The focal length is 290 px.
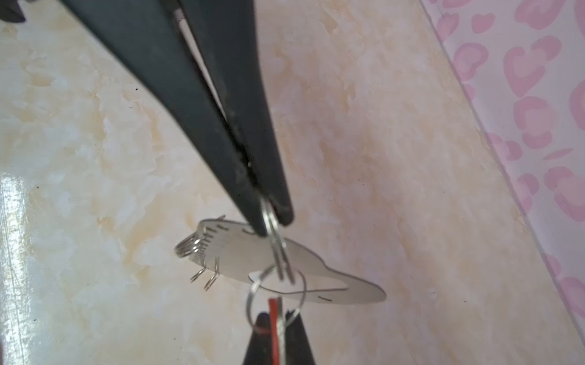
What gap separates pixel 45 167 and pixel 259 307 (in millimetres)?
233

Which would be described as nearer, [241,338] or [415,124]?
[241,338]

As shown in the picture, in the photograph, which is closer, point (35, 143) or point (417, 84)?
point (35, 143)

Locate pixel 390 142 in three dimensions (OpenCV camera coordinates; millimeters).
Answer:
(135, -53, 403)

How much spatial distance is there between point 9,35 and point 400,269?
48.3 cm

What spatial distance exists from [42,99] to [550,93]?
63.6 centimetres

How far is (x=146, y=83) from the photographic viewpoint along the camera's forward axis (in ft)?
0.16

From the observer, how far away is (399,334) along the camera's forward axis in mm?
327

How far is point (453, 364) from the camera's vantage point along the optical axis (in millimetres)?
341

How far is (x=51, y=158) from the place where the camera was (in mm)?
250

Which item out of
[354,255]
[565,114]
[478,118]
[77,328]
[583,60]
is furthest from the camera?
[478,118]

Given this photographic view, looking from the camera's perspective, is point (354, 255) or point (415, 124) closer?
point (354, 255)

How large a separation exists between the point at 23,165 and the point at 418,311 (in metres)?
0.43

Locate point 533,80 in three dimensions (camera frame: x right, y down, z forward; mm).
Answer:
(357, -144, 438)

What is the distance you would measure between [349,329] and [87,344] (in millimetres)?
239

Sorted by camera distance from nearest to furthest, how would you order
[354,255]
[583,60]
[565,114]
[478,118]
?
[354,255], [583,60], [565,114], [478,118]

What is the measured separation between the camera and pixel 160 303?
9.95 inches

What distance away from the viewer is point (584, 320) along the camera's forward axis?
44.3 centimetres

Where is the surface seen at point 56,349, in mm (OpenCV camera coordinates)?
(-185, 122, 219)

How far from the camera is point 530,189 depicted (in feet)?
1.54

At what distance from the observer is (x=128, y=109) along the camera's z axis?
0.942 feet

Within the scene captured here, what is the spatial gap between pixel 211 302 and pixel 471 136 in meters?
0.45

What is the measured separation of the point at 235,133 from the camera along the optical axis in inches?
2.31
